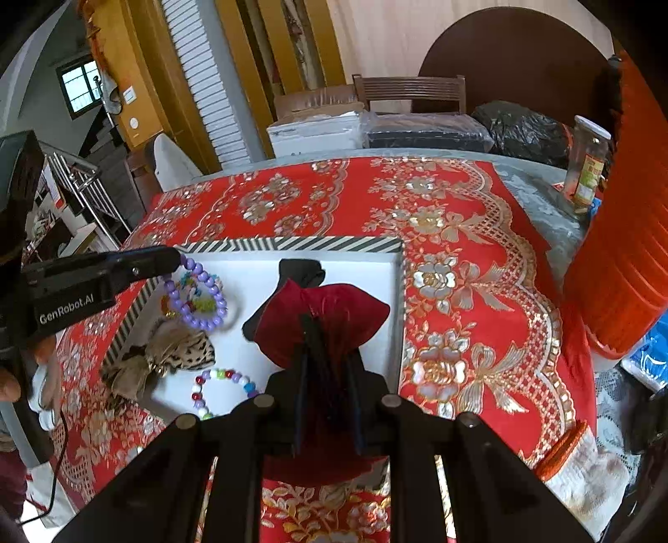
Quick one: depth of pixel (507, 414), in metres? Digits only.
0.148
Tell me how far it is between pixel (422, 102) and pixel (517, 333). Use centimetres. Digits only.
99.9
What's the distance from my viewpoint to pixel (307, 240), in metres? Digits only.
0.282
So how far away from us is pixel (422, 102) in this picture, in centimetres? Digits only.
77.3
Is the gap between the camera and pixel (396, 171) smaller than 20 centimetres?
nope
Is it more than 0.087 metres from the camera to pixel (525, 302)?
yep
